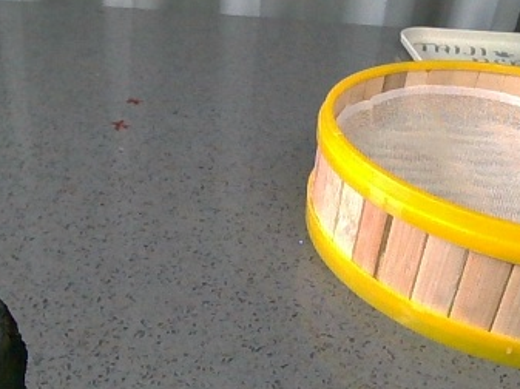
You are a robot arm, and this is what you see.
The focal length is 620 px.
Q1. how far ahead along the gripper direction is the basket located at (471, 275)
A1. 12.9 centimeters

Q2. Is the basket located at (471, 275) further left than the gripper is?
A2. no

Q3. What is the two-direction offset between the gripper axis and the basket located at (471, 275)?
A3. right: 9.4 centimeters, down: 7.9 centimeters

